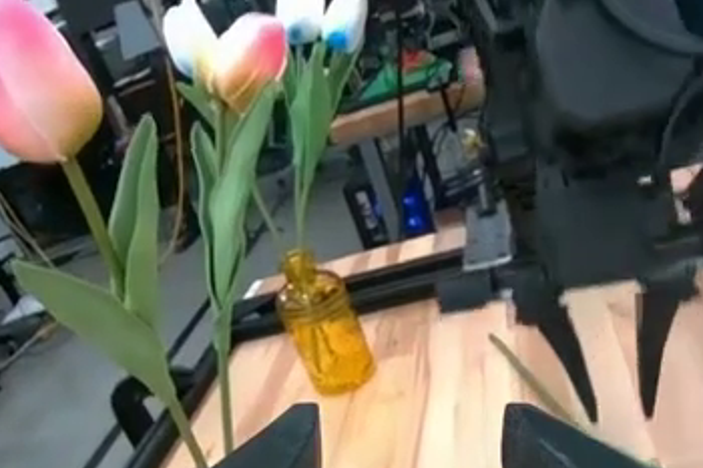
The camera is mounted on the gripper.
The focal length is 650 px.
[request] Please find the distance between the pink tulip near (35, 95) and the gripper's fingertips. (Unit: inches) Return JSON.
[reply] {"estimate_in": 5.8}
